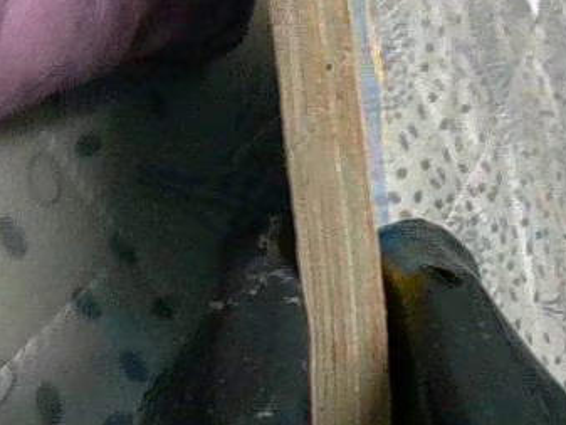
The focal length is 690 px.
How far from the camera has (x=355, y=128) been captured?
0.076 m

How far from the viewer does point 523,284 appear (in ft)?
0.988

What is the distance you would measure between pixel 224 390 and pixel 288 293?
1.5 centimetres

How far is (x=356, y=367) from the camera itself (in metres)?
0.071

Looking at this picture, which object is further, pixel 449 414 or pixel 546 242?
pixel 546 242

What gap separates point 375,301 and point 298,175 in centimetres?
1.6

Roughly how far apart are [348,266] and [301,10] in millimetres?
30

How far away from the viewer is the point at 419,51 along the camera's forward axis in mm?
271

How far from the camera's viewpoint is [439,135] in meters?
0.268

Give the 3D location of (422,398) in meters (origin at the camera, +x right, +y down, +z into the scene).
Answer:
(0.013, 0.018, 0.064)

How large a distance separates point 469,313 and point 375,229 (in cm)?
1.3

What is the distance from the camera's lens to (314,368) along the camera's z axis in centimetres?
7.1

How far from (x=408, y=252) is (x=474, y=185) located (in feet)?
0.713

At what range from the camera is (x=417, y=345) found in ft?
0.220

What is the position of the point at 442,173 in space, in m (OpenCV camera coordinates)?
(0.061, -0.015, 0.263)

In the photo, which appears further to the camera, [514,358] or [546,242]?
[546,242]

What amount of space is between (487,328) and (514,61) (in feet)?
1.122

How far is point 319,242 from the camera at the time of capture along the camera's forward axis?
74 millimetres

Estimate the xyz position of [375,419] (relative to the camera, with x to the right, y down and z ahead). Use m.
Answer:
(0.010, 0.021, 0.071)

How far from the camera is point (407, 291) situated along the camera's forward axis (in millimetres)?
73

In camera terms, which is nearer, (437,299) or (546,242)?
(437,299)
